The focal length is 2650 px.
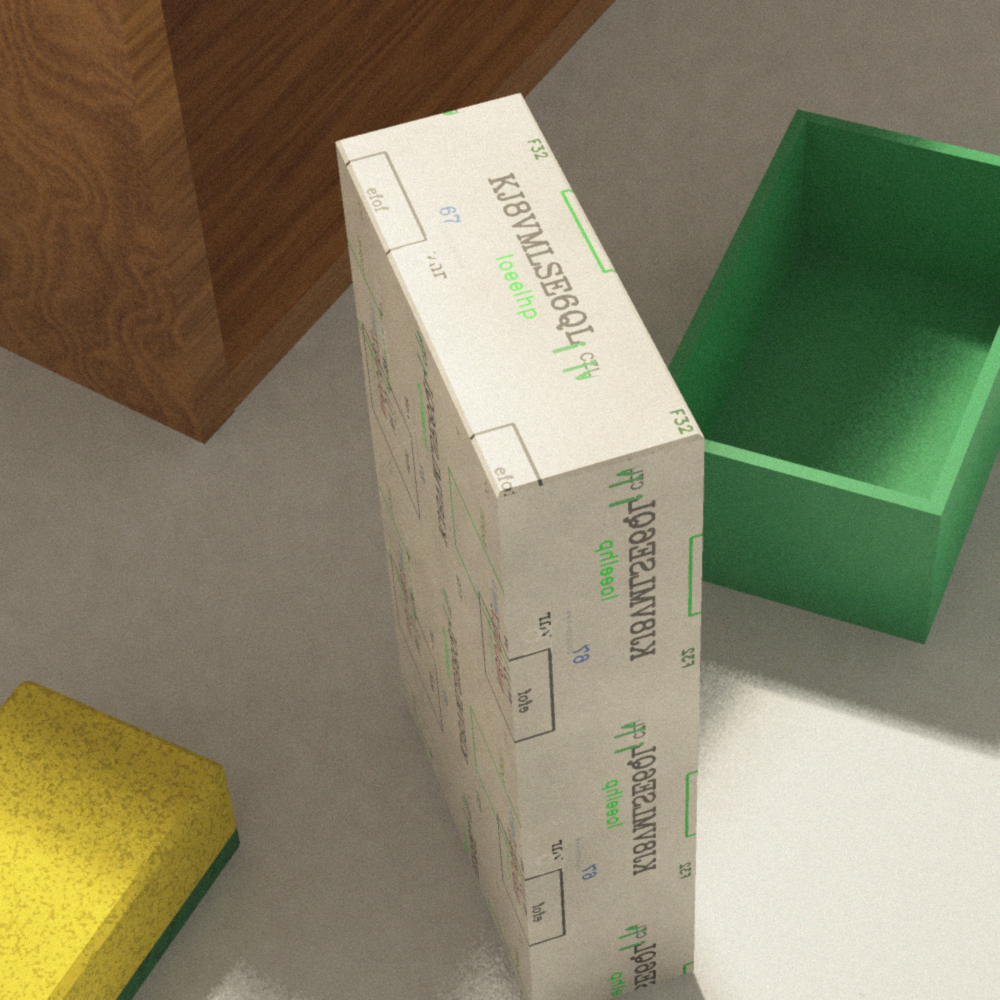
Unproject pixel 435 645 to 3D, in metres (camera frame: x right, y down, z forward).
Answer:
(-0.014, 0.031, 0.563)

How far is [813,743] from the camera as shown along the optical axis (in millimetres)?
624

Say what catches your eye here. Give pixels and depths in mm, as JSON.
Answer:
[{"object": "box", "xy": [534, 542], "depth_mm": 455}]

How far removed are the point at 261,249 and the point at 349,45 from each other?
0.285 feet

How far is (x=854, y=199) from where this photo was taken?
0.71 meters

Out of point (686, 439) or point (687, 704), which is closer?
point (686, 439)

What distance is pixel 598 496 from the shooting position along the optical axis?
0.45m

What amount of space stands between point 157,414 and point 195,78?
12.3 cm

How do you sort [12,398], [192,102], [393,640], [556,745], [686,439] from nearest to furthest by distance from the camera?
[686,439], [556,745], [393,640], [12,398], [192,102]

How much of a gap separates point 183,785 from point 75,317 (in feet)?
0.51

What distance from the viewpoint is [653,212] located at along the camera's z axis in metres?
0.74

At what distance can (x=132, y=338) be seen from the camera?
0.68 metres

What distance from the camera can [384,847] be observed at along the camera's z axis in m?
0.61

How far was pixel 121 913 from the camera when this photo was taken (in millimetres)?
567

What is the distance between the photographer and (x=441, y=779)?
0.61 meters

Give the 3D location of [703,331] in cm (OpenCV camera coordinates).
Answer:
(5.0, -4.1, 64.6)

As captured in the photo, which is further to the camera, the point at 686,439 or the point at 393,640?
the point at 393,640

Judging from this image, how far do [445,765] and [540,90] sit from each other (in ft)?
0.83
